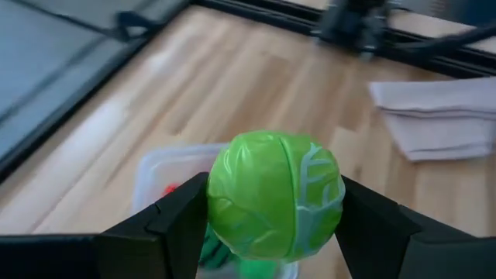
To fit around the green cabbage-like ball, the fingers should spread 48 millimetres.
